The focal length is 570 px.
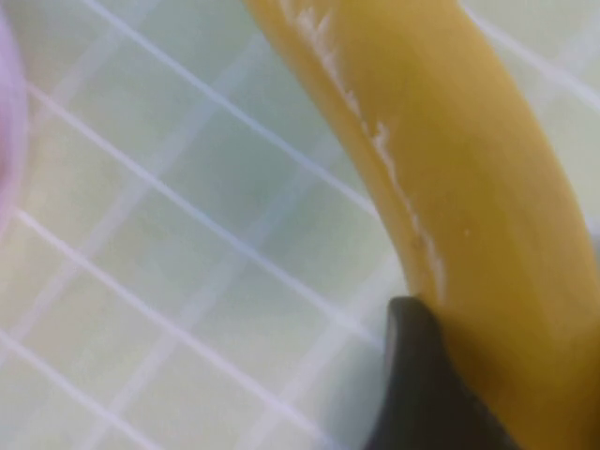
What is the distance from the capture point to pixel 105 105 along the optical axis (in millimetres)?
241

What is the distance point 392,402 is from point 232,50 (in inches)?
7.57

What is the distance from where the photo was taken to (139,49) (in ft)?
0.791

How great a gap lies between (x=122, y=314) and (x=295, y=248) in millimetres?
76

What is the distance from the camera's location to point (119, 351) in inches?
9.11

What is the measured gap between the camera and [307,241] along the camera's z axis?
0.230 m

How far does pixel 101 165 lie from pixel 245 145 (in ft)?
0.198

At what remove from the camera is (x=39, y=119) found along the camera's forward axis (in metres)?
0.239

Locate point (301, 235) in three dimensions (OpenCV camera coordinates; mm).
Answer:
(1, -1, 230)

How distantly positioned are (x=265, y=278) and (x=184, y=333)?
0.040 metres

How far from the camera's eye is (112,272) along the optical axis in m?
0.234

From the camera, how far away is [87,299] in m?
0.231

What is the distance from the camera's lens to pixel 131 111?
23.9cm

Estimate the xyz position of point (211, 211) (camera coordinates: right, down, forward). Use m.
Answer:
(-0.036, -0.011, 0.234)

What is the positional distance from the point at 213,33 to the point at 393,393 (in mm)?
197

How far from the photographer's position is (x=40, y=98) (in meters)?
0.242

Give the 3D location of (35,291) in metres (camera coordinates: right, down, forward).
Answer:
(-0.106, 0.022, 0.232)

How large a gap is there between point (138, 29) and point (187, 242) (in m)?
0.094
